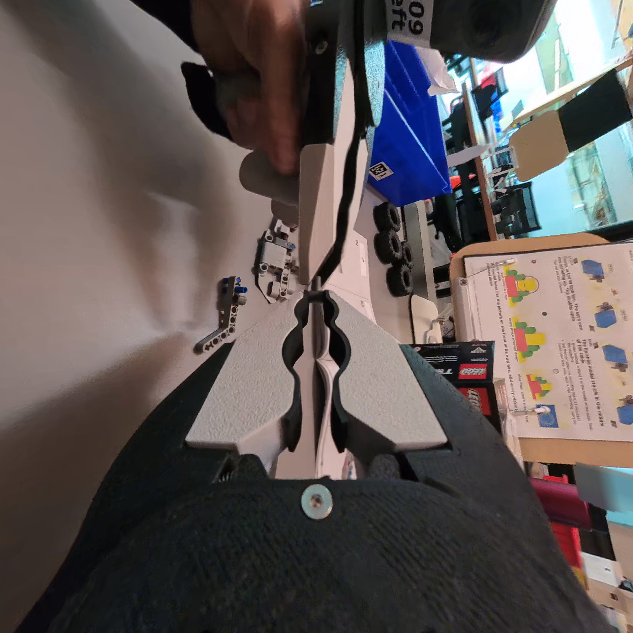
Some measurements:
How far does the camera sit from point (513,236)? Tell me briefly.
Somewhere near 2212 mm.
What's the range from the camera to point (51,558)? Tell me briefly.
I'd estimate 125 mm.
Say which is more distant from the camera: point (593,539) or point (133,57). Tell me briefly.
Point (593,539) is further away.
